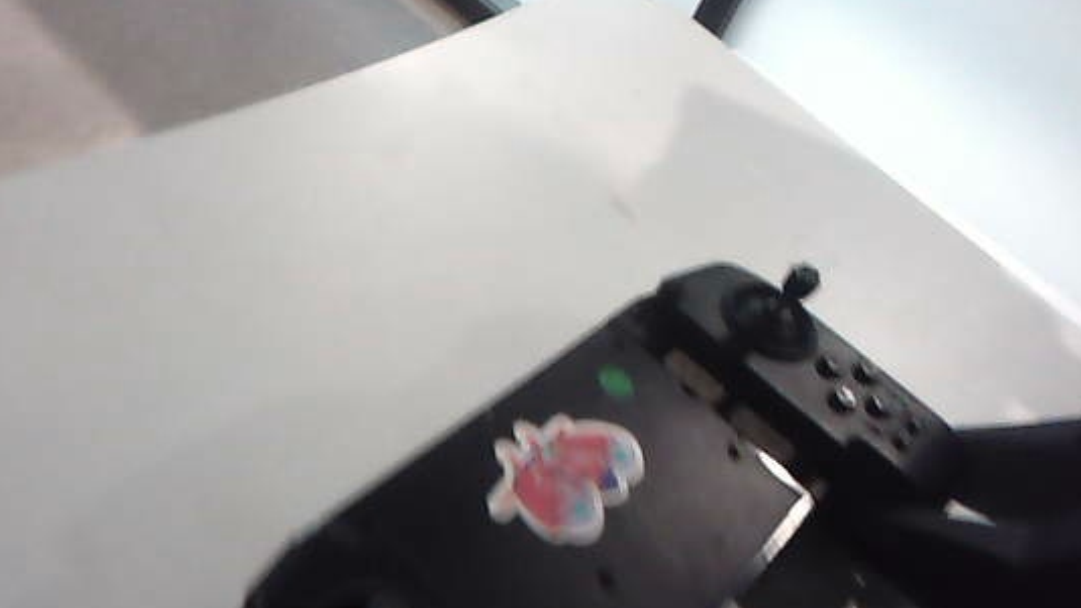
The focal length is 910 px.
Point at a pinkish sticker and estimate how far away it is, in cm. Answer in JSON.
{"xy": [570, 467], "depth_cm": 24.1}
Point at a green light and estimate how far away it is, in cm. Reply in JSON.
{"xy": [615, 380], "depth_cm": 26.6}
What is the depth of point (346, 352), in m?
0.280
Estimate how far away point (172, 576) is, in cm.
22.1
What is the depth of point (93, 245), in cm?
27.5
